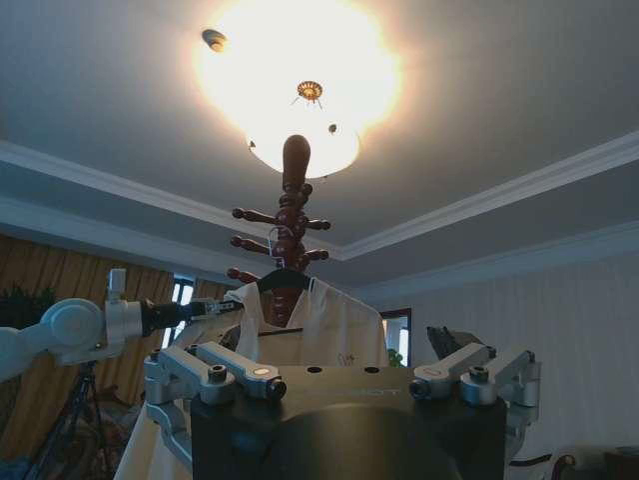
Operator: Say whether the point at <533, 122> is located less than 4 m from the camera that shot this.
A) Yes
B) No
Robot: A
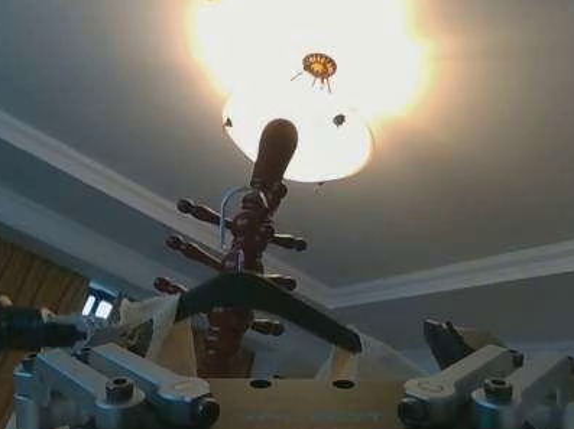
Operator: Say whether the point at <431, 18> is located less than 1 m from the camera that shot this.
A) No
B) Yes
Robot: A
